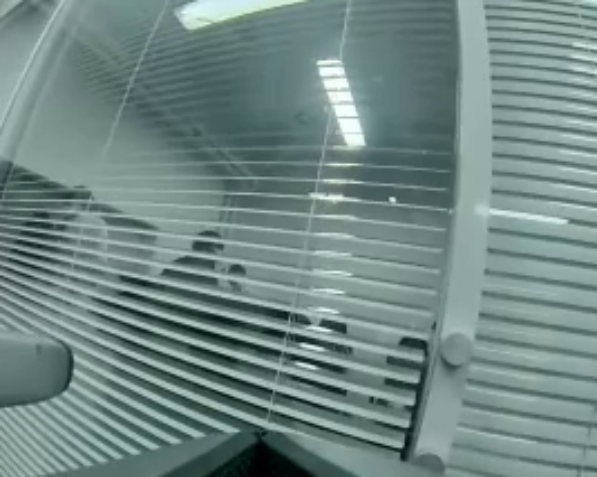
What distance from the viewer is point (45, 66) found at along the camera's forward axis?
0.828m

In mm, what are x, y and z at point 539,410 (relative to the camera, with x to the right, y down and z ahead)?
(248, 165, 278)

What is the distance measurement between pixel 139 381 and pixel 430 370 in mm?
387

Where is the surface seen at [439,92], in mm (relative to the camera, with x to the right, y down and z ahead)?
(182, -189, 414)

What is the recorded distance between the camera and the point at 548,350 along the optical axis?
11.66 inches

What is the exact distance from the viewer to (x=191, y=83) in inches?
22.25

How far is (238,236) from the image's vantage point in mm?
445

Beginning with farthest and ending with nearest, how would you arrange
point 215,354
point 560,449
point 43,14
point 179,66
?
point 43,14
point 179,66
point 215,354
point 560,449

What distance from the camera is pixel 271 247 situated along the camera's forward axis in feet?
1.393

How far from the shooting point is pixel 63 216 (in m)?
0.580

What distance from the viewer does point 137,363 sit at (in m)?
0.436

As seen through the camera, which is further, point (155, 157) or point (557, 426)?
point (155, 157)

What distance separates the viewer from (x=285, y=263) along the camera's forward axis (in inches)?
16.26

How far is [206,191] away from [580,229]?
0.474m

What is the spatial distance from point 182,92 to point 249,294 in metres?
0.390

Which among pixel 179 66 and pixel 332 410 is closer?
pixel 332 410

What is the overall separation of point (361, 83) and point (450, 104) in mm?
124

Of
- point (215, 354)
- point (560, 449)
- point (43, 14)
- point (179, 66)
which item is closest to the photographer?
point (560, 449)

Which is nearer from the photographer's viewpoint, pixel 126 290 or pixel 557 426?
pixel 557 426

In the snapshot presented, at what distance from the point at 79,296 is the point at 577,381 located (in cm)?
70.7

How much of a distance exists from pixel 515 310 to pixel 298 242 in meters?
0.255

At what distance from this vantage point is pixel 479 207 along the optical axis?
33.5 cm

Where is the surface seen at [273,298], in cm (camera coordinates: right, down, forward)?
(-3.0, 7.3, 40.5)
